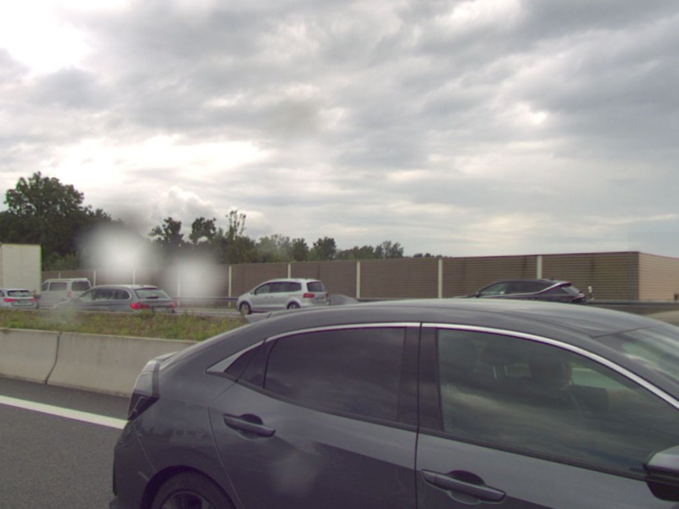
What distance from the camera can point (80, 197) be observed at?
71.7m

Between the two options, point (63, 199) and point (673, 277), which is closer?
point (673, 277)

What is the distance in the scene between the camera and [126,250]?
70341 millimetres

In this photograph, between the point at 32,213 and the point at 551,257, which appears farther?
the point at 32,213

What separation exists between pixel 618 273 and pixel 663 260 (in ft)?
5.71

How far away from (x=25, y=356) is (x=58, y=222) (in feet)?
204

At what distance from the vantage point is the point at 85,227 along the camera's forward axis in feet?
233

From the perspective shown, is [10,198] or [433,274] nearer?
[433,274]

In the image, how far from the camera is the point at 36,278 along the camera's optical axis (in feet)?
119

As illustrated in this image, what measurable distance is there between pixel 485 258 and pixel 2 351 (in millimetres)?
27629

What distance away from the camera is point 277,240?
6339 centimetres

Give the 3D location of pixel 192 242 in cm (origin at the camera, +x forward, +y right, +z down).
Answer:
(5321, -1178, -98)

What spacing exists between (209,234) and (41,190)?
2623 cm

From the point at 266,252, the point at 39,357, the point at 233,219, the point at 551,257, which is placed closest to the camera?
the point at 39,357

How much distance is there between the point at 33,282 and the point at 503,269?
25.1 m

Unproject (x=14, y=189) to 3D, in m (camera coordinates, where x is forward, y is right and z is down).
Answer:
(65.93, -33.31, -6.57)

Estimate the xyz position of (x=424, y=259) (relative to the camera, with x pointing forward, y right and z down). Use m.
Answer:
(36.98, 4.39, 0.29)

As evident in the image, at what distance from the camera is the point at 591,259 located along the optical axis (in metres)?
32.5

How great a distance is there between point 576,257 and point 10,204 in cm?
5729

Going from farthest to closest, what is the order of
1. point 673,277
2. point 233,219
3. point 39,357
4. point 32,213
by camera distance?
point 32,213 → point 233,219 → point 673,277 → point 39,357

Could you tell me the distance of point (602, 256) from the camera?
32351 mm

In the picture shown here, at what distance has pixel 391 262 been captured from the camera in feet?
125

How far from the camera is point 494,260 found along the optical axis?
34963 mm
